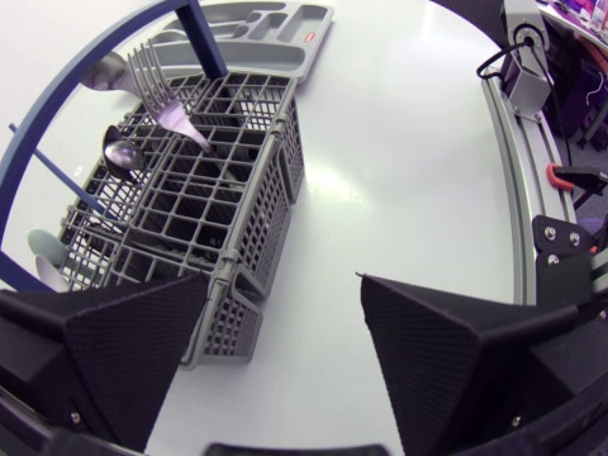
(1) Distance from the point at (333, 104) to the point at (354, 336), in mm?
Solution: 287 mm
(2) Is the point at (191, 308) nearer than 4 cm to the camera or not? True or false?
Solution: false
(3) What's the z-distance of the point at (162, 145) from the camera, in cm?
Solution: 19 cm
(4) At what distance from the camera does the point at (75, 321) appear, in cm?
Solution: 4 cm
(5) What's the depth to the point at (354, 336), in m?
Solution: 0.23 m
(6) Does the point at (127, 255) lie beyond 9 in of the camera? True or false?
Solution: false
